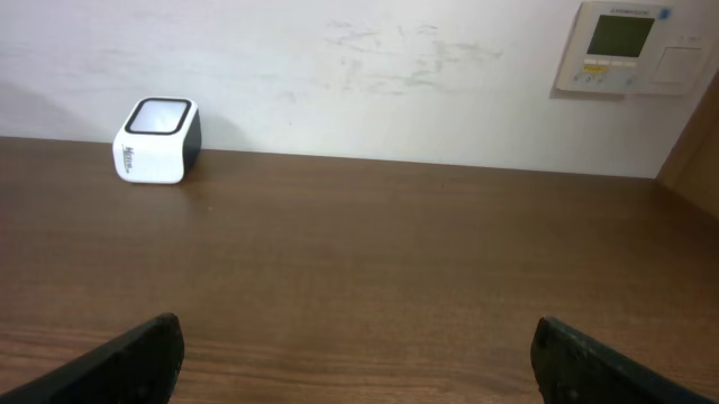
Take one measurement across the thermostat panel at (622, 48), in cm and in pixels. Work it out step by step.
Actual size ~ 15.1 cm
Edge pixels: (568, 44), (663, 52)
Apparent size = sqrt((663 - 568)**2 + (52 - 44)**2) = 95 px
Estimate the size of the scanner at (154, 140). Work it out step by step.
Actual size ~ 11.4 cm
Edge pixels: (114, 140), (200, 140)
Apparent size = 200 - 114 = 86 px
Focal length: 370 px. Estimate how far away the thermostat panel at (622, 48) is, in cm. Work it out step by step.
Distance = focal length * actual size / apparent size = 370 * 15.1 / 95 = 58.8 cm
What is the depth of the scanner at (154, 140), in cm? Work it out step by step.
Distance = focal length * actual size / apparent size = 370 * 11.4 / 86 = 49.0 cm
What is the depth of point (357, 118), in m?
0.606
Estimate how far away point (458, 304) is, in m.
0.342
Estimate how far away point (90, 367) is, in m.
0.065
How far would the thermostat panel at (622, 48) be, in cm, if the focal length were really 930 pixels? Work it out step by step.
Distance = focal length * actual size / apparent size = 930 * 15.1 / 95 = 147.8 cm
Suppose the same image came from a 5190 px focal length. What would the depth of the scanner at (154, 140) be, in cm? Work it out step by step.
Distance = focal length * actual size / apparent size = 5190 * 11.4 / 86 = 688.0 cm
